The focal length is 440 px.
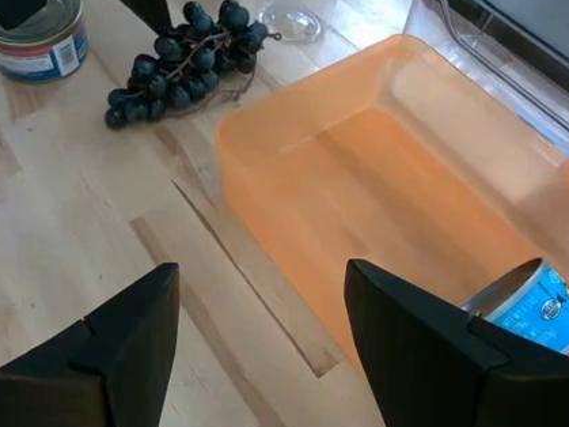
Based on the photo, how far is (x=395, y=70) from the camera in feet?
1.19

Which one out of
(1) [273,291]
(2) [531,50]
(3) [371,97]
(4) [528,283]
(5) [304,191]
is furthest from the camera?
(2) [531,50]

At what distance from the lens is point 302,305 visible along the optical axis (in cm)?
29.3

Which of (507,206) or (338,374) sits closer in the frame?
(338,374)

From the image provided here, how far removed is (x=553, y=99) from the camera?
436 millimetres

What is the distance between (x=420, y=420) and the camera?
0.08m

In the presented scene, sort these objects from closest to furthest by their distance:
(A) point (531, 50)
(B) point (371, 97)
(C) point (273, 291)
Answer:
(C) point (273, 291)
(B) point (371, 97)
(A) point (531, 50)

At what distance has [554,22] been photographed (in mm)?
451

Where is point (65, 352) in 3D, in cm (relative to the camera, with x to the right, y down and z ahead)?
(-3.2, 2.0, 6.0)

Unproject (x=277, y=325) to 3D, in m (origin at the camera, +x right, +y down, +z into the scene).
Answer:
(-0.005, 0.071, 0.283)

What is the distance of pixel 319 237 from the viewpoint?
32.1 cm

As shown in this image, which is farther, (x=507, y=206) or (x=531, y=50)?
(x=531, y=50)

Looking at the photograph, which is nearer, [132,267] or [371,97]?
[132,267]

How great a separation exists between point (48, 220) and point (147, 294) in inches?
9.66

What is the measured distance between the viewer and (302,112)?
0.34 metres

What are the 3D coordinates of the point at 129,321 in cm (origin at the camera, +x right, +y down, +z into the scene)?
(-2.6, 1.8, 7.1)

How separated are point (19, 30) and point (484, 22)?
0.44 metres

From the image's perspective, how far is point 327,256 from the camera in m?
0.31

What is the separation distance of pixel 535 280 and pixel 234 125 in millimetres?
187

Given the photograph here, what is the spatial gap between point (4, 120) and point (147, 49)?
0.450ft

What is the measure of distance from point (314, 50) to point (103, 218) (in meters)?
0.25

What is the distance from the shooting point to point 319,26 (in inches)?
16.95

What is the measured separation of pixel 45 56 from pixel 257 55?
18.1 cm
